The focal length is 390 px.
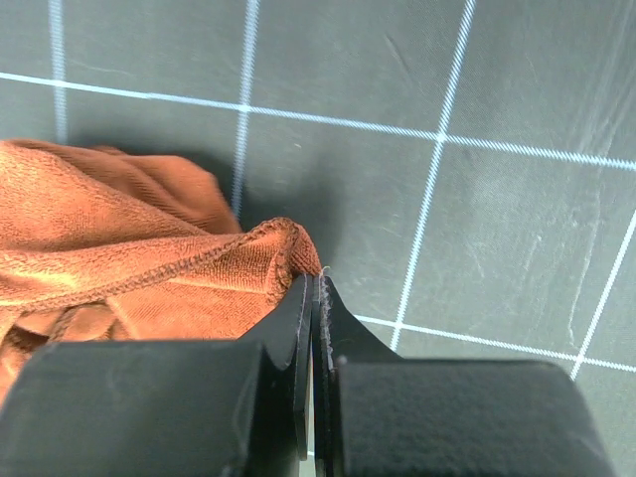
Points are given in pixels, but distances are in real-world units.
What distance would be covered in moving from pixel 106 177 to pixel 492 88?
19.4 cm

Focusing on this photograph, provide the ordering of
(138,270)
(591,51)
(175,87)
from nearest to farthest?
(138,270) → (591,51) → (175,87)

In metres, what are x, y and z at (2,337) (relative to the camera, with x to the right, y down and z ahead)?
(-0.162, 0.051, 0.197)

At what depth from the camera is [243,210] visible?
0.223 meters

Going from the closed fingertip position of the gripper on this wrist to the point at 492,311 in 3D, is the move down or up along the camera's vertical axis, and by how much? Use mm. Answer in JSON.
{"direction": "down", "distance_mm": 24}

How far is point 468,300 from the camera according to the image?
0.722 ft

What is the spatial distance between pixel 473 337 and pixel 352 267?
0.268ft

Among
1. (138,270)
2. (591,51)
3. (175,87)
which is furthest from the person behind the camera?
(175,87)

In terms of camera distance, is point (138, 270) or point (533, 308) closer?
point (138, 270)

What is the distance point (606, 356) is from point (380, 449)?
251 millimetres

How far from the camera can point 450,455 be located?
2.9cm

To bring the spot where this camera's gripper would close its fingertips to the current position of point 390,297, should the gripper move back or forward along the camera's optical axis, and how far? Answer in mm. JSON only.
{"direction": "forward", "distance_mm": 77}

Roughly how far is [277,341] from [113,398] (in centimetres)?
5.3

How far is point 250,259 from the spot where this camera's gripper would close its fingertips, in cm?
2.8

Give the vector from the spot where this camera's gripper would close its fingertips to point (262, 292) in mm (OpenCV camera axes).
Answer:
(-21, 5, 11)

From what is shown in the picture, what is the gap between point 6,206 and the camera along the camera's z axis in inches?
6.82

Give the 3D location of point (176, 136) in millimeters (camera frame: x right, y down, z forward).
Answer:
(-80, -57, 217)

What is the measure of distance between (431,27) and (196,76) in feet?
0.402

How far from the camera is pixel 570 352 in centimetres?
22.0

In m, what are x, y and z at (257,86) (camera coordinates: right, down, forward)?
(-0.032, -0.079, 0.204)

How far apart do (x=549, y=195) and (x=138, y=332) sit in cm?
22.5

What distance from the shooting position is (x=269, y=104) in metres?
0.206

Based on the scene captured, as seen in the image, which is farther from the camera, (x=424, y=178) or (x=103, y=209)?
(x=424, y=178)

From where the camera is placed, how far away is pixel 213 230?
193 mm

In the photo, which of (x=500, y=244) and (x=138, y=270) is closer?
(x=138, y=270)

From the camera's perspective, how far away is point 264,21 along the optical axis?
195 mm

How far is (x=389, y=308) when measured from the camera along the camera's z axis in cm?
22.8
